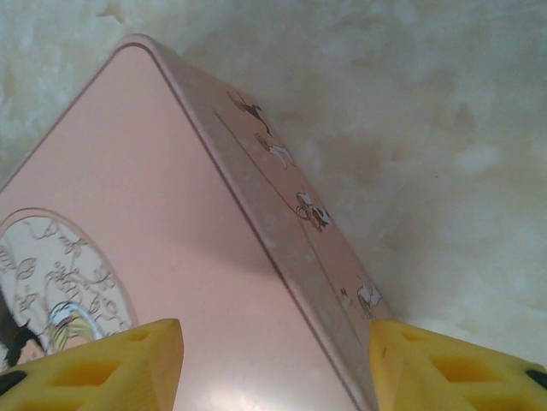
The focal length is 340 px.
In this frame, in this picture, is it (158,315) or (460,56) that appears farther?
(460,56)

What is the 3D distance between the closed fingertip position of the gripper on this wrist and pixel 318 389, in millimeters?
27

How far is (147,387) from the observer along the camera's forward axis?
0.069 m

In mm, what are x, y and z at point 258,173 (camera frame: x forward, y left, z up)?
(131, 6, 14)

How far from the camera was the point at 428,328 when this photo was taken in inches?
6.67

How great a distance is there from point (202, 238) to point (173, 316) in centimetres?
3.3

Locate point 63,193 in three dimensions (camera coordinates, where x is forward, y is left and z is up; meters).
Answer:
(0.144, 0.091, 0.007)

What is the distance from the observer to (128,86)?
12.5 centimetres

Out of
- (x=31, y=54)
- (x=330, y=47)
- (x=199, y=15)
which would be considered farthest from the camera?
(x=31, y=54)

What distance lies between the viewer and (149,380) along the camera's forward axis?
7.1cm

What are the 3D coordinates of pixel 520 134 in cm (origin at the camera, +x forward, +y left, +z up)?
(14.9, -11.1, 3.4)

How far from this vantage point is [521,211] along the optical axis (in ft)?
0.494

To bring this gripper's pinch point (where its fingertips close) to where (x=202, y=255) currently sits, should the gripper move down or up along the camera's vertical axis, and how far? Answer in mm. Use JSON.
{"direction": "up", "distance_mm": 19}

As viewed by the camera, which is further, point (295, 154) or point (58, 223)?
point (295, 154)

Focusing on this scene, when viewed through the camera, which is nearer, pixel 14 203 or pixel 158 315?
pixel 158 315

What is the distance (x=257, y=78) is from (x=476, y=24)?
11.3 centimetres

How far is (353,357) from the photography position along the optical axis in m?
0.106

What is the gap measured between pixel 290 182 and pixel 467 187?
85mm

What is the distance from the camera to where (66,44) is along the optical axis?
26.1cm

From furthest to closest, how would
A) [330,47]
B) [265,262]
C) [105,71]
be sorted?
1. [330,47]
2. [105,71]
3. [265,262]

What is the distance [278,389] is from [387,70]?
0.153 metres

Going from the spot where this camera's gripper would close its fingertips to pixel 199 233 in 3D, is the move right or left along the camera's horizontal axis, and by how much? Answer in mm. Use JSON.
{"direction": "left", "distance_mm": 26}

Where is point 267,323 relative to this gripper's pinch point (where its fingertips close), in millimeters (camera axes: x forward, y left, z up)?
(16, 2, -2)

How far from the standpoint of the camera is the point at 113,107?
129 millimetres

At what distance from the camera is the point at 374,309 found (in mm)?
154

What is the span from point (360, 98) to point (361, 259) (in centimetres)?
8.5

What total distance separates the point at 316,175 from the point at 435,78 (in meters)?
0.075
